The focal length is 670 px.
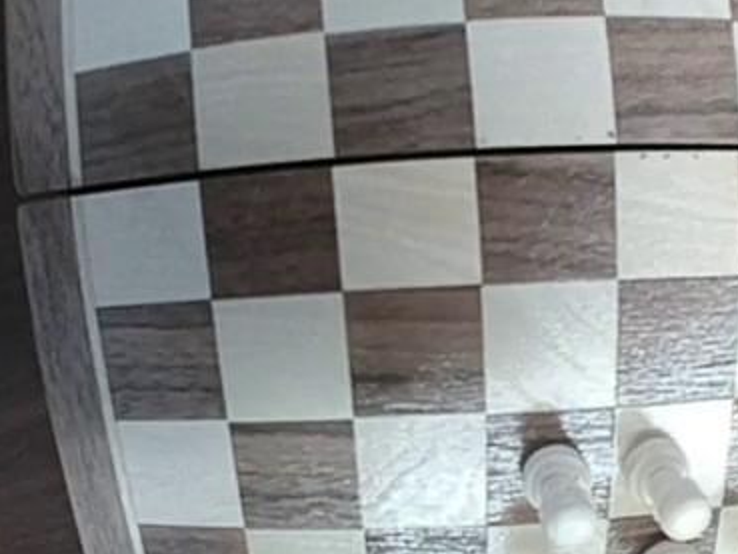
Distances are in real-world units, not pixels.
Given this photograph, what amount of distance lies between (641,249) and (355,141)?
67mm

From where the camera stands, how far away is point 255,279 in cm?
15.1

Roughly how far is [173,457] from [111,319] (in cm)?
3.8

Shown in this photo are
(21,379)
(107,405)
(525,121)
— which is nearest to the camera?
(525,121)

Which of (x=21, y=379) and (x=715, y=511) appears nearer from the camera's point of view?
(x=715, y=511)

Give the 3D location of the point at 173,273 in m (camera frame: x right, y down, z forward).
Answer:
(-0.046, -0.001, 0.152)

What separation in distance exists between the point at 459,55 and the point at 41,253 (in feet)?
0.362

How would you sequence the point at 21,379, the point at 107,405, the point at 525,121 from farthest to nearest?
the point at 21,379 → the point at 107,405 → the point at 525,121

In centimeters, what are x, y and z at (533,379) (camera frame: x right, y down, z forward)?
(3.7, 2.3, 14.8)

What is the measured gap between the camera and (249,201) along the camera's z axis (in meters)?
0.148

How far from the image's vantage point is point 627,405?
0.481 ft

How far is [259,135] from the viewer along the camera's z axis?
0.146 meters

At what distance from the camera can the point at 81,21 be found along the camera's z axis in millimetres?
146

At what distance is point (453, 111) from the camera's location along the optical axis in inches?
5.54

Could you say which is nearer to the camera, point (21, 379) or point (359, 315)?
point (359, 315)

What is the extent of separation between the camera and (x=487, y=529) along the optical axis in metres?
0.155

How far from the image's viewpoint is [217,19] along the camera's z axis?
14.3 cm

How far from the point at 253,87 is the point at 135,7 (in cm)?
3.6

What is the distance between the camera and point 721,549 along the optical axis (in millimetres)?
150

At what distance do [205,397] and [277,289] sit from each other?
33mm

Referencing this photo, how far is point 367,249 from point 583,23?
2.72 inches

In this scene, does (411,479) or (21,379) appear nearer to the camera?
(411,479)

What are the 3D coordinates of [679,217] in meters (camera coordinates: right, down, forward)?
(0.069, -0.014, 0.139)
